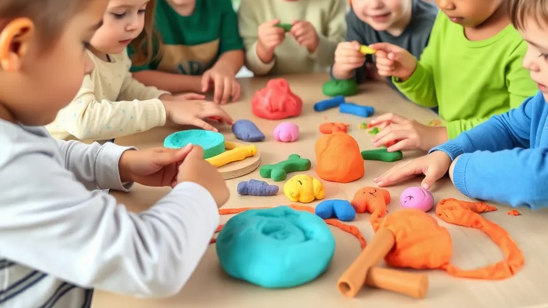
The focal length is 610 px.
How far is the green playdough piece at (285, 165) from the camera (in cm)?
99.0
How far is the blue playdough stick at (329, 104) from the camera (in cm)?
135.9
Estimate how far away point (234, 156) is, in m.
1.021
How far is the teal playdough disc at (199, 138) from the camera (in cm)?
106.3
